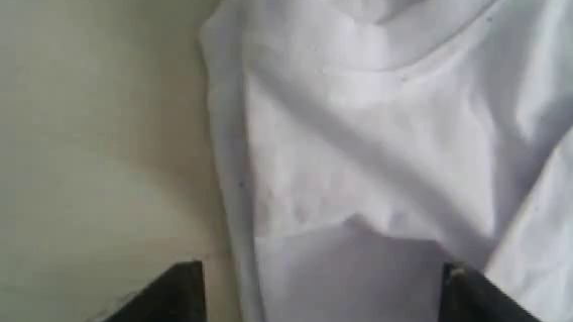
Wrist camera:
**How far must the arm move sideways so the gripper is aligned with the shirt near column 404, row 128?
(1) 2.6 cm left (2) 2.6 cm right**
(2)

**How far must the arm move sideways so the gripper is aligned with the collar near column 444, row 17?
(1) 4.0 cm left (2) 4.0 cm right**
(2)

**To point directly at the collar near column 444, row 17, which way does the arm need to shift in the wrist camera view, upward or downward?
(1) up (2) down**
(1)

**Going 4.8 cm along the direction the fingers point: short of the collar near column 444, row 17 still?
(1) Yes (2) No**
(1)

